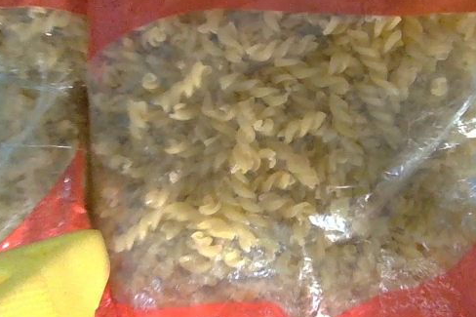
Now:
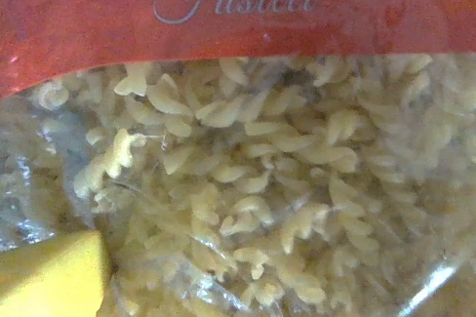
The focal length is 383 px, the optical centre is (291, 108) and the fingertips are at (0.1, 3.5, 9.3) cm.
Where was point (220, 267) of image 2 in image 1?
[250, 160]
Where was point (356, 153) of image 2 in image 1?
[349, 83]
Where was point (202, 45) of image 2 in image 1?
[256, 2]
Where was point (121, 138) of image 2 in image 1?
[197, 67]
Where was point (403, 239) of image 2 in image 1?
[382, 147]
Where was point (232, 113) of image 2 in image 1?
[269, 51]
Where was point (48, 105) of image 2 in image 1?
[153, 42]
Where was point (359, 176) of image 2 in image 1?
[352, 101]
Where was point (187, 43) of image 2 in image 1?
[248, 0]
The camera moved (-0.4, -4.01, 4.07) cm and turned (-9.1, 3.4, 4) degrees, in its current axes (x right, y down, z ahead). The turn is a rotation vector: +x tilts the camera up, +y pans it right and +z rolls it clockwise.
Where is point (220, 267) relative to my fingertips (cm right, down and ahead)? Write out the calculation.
Same point in image 1: (250, 160)
Lens distortion: small
With the camera's turn undone = (250, 160) rotated by (9.1, -3.4, -4) degrees = (229, 103)
Parallax in y = 103 − 267 = -164 px
Pixels from centre = 103 − 108 = -5 px
Depth = (focal length × move down − pixels from centre × move ahead) / parallax = (383 × (-4.01) − (-5) × 4.07) / (-164) = (-1535.83 − (-20.35)) / (-164) = -1515.48 / (-164) = 9.2 cm
Right of the camera = (x − centre x) × depth / focal length = (220 − 291) × 9.2 / 383 = -1.7 cm
Down from the camera = (y − centre y) × depth / focal length = (267 − 108) × 9.2 / 383 = 3.8 cm
From the fingertips = (right, down, depth) − fingertips = (-1.7, 3.8, 9.2) − (0.1, 3.5, 9.3) = (-1.8, 0.3, -0.1) cm
Would closing now pinch that exact spot? yes
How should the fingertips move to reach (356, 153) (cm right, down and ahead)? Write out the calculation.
Same point in image 1: (349, 83)
Lens distortion: small
With the camera's turn undone = (349, 83) rotated by (9.1, -3.4, -4) degrees = (323, 18)
Parallax in y = 18 − 153 = -135 px
Pixels from centre = 18 − 108 = -90 px
Depth = (focal length × move down − pixels from centre × move ahead) / parallax = (383 × (-4.01) − (-90) × 4.07) / (-135) = (-1535.83 − (-366.3)) / (-135) = -1169.53 / (-135) = 8.7 cm
Right of the camera = (x − centre x) × depth / focal length = (356 − 291) × 8.7 / 383 = 1.5 cm
Down from the camera = (y − centre y) × depth / focal length = (153 − 108) × 8.7 / 383 = 1.0 cm
From the fingertips = (right, down, depth) − fingertips = (1.5, 1.0, 8.7) − (0.1, 3.5, 9.3) = (1.4, -2.5, -0.6) cm
Would closing now pinch that exact spot? no
